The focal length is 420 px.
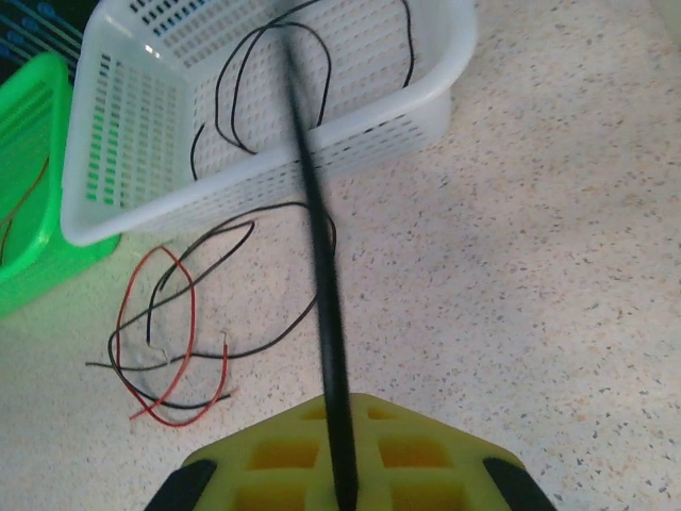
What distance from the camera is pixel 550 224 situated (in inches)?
10.26

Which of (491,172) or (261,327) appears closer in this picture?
(491,172)

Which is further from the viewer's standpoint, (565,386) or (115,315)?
(115,315)

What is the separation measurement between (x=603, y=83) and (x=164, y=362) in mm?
420

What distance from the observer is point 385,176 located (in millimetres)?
327

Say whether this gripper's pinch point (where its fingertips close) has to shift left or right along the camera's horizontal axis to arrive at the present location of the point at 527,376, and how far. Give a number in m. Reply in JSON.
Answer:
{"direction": "right", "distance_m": 0.109}

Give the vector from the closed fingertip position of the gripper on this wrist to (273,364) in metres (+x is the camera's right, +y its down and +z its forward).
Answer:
(-0.056, 0.050, 0.244)

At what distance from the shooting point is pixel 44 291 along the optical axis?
1.675ft

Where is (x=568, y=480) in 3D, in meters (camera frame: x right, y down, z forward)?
(0.124, 0.121, 0.225)

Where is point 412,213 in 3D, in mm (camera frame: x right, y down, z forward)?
(52, -34, 309)

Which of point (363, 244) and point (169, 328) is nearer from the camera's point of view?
point (363, 244)

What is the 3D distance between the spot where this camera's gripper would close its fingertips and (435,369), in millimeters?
194

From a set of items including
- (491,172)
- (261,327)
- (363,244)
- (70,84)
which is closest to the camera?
(491,172)

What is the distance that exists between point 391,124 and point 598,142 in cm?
13.2

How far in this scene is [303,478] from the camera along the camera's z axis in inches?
2.33

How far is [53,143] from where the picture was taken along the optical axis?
1.322 ft

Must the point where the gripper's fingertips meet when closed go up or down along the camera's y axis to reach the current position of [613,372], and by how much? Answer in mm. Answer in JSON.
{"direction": "down", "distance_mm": 27}

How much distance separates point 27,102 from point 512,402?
626 mm

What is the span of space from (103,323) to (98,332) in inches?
0.51

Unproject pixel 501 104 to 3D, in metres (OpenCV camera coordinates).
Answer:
(0.113, -0.110, 0.294)

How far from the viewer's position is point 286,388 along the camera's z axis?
32.5 centimetres

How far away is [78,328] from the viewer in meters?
0.48

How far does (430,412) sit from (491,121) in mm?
205

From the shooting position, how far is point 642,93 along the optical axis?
0.25 m

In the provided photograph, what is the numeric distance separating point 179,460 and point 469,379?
263 millimetres

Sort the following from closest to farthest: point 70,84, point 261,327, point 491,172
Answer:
1. point 491,172
2. point 261,327
3. point 70,84

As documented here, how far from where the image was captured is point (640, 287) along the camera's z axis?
0.754 ft
